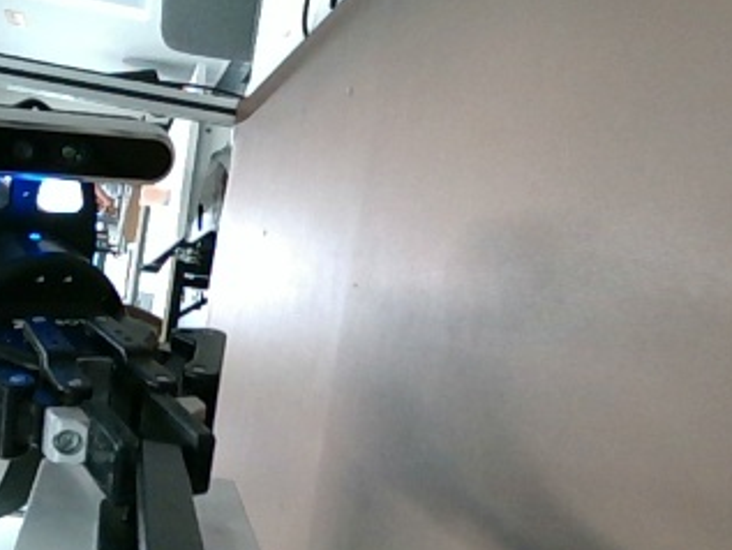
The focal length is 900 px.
- Which is the far one, the point at 495,17 or the point at 42,394?
- The point at 495,17.
- In this image, is the point at 361,132 over 120 centimeters away from the camera? Reply YES or NO.
- NO.
- depth of the point at 539,407
Use centimeters.
- 37.1 centimeters.
- Which is nearest the camera out of the point at 469,299 and the point at 118,516?
- The point at 118,516.
